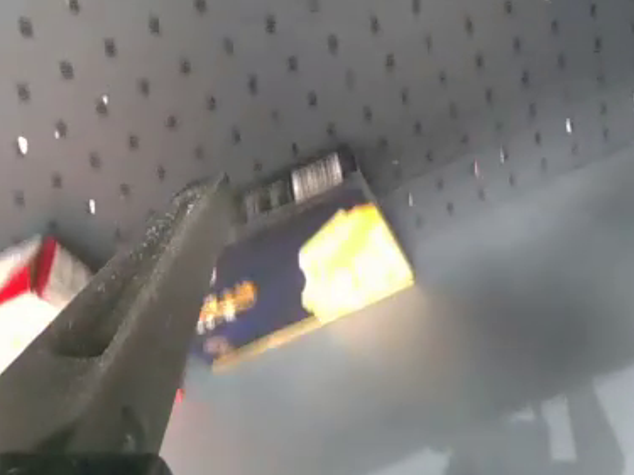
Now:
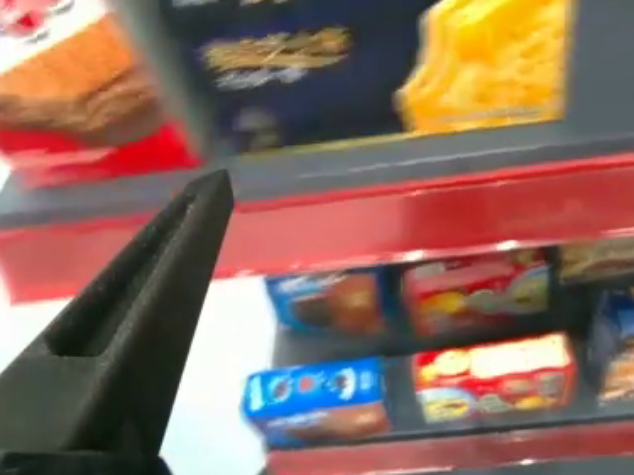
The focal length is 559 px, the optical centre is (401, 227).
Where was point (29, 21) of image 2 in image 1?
out of view
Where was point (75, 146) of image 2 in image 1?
out of view
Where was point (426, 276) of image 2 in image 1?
out of view
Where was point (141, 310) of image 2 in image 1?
on the gripper
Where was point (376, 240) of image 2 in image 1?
out of view
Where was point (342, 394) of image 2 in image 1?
out of view
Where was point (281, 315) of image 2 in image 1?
out of view
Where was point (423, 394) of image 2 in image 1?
out of view
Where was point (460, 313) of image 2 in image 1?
out of view
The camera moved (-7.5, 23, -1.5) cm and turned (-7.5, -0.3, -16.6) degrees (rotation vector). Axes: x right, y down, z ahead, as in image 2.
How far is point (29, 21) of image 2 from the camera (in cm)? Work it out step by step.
In image 1: out of view, so can't triangulate
Depth ≈ 21.3 cm
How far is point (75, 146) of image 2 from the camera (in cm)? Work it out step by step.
In image 1: out of view, so can't triangulate
Depth ≈ 27.4 cm
